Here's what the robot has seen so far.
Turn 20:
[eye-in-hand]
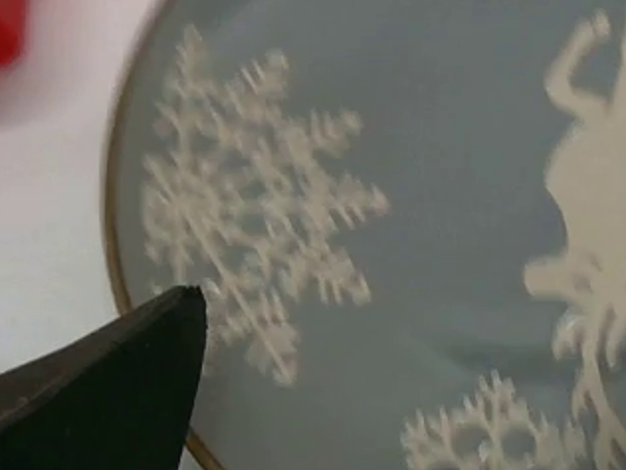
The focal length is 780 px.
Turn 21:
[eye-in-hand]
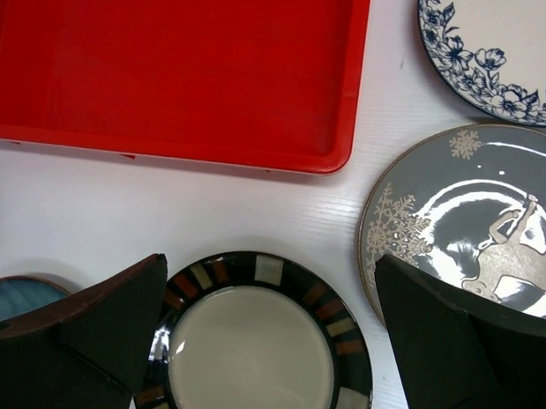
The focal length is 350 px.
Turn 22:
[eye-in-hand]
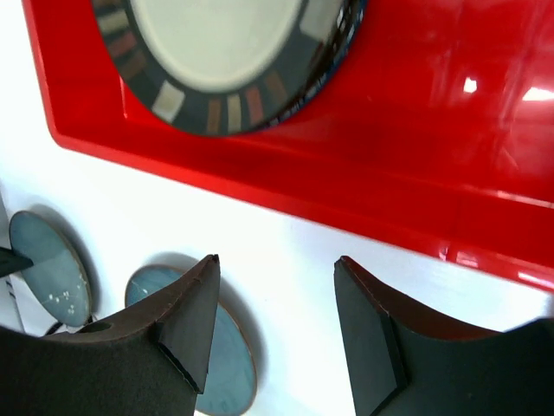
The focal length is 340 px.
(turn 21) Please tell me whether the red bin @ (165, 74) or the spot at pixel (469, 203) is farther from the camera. The red bin @ (165, 74).
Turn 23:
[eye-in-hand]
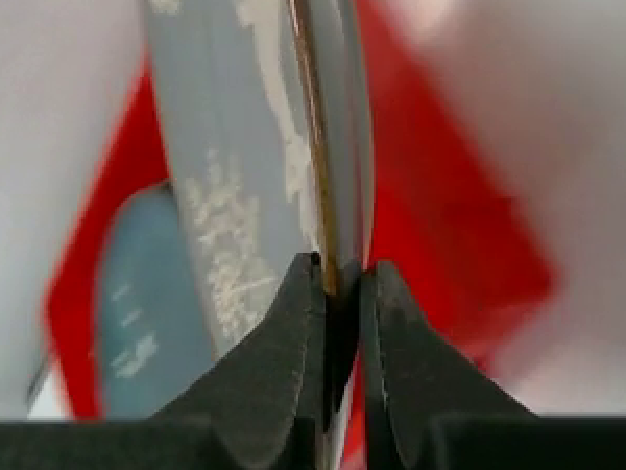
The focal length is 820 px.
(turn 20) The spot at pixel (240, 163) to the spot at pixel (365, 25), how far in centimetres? ~5.1 cm
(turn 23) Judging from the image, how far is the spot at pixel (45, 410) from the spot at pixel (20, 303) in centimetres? My estimate is 13.8 cm.
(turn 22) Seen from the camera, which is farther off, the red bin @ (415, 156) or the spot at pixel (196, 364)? The red bin @ (415, 156), I'd say.
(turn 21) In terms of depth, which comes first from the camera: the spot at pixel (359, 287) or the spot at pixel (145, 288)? It's the spot at pixel (145, 288).
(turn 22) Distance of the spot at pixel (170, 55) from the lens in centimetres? Around 25.7 cm.
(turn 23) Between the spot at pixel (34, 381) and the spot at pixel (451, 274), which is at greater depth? the spot at pixel (34, 381)
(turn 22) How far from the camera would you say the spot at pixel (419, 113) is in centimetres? Depth: 22.7 cm.
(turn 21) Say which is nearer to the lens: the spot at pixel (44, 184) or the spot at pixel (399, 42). The spot at pixel (399, 42) sits closer.
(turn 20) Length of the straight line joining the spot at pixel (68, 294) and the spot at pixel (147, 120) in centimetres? The distance is about 4.8 cm.
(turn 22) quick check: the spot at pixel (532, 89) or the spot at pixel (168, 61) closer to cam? The spot at pixel (532, 89) is nearer the lens.
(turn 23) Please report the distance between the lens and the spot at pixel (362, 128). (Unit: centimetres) Its depth is about 14.3 cm.
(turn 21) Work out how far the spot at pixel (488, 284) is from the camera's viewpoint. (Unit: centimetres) About 29.1 cm from the camera.
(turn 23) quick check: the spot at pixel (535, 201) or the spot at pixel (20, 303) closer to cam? The spot at pixel (535, 201) is closer.
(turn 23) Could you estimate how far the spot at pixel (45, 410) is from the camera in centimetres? 98.2 cm from the camera.
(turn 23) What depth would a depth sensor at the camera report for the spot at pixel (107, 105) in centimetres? The spot at pixel (107, 105) sits about 73.4 cm away.
